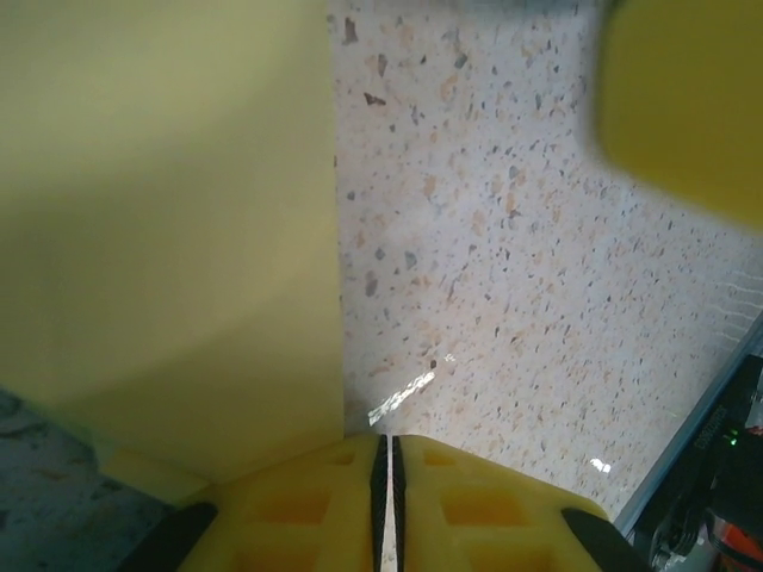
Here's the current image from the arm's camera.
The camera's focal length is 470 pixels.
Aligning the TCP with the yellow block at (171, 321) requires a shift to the left.
